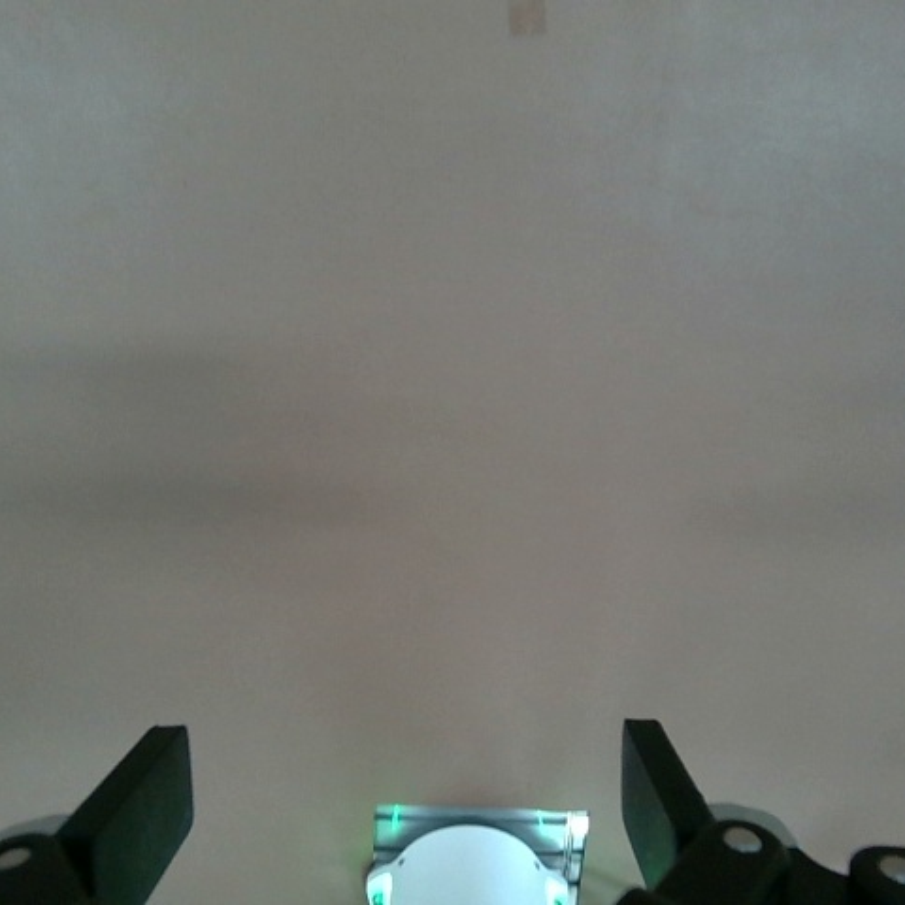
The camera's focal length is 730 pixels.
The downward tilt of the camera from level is 72 degrees.
